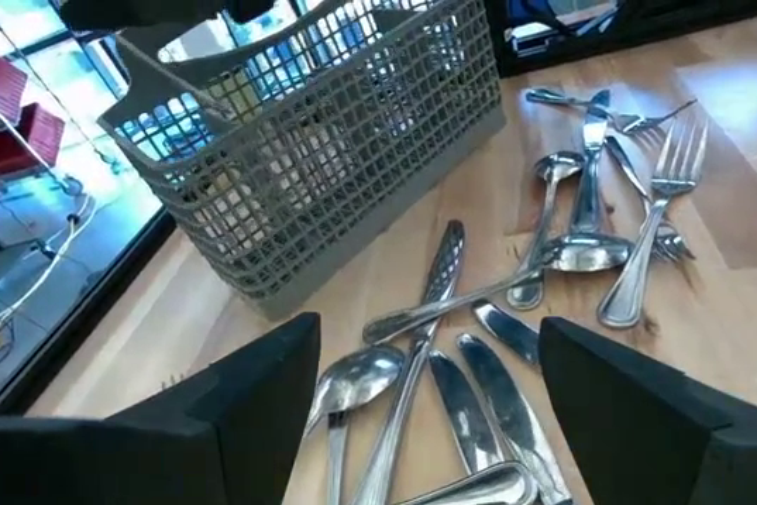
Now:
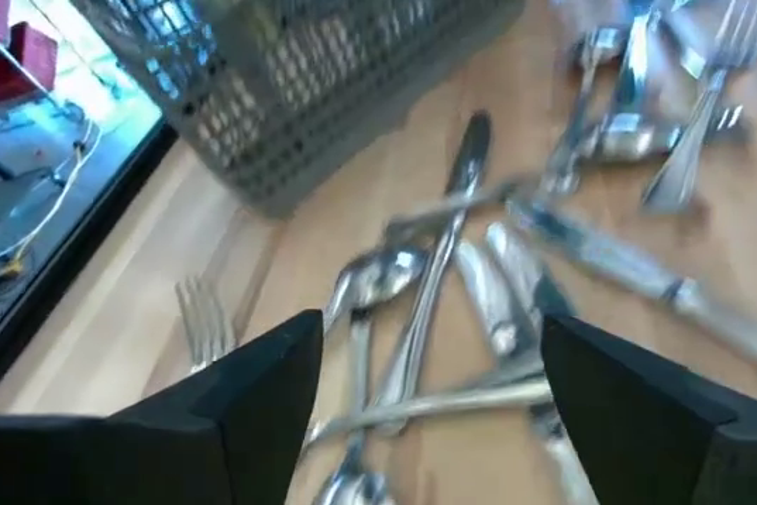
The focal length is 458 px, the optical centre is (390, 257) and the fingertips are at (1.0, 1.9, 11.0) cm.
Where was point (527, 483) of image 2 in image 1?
out of view
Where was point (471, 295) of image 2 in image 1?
[443, 401]
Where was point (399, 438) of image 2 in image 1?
out of view
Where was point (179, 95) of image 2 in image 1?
[180, 183]
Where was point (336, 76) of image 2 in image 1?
[331, 178]
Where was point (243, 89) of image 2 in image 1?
[241, 178]
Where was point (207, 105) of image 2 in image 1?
[207, 193]
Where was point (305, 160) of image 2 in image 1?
[304, 259]
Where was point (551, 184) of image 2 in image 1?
[518, 292]
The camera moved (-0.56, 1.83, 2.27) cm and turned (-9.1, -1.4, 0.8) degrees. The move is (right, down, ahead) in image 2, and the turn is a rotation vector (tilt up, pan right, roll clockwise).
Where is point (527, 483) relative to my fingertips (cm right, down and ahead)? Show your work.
In image 1: out of view, so can't triangulate
Depth: about 18.7 cm
Right of the camera = (x - centre x) * depth / focal length = (527 - 390) * 18.7 / 458 = 5.6 cm
Down from the camera = (y - centre y) * depth / focal length = (483 - 257) * 18.7 / 458 = 9.2 cm
From the fingertips = (right, down, depth) - fingertips = (5.6, 9.2, 18.7) - (1.0, 1.9, 11.0) = (4.6, 7.3, 7.7) cm
Between the fingers? no
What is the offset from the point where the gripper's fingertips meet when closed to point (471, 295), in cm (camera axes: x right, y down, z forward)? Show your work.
In image 1: (443, 401)
Lens distortion: small
Without the rotation = (443, 401) rotated by (9.1, 1.4, -0.8) degrees = (454, 324)
Disparity in y = 324 - 295 = 29 px
Pixels from centre = 324 - 257 = 67 px
Depth = (focal length * move down - pixels from centre * move ahead) / disparity = (458 * 1.83 - 67 * 2.27) / 29 = (838.14 - 152.09) / 29 = 686.05 / 29 = 23.7 cm
Right of the camera = (x - centre x) * depth / focal length = (471 - 390) * 23.7 / 458 = 4.2 cm
Down from the camera = (y - centre y) * depth / focal length = (295 - 257) * 23.7 / 458 = 2.0 cm
From the fingertips = (right, down, depth) - fingertips = (4.2, 2.0, 23.7) - (1.0, 1.9, 11.0) = (3.2, 0.1, 12.7) cm
Between the fingers? no
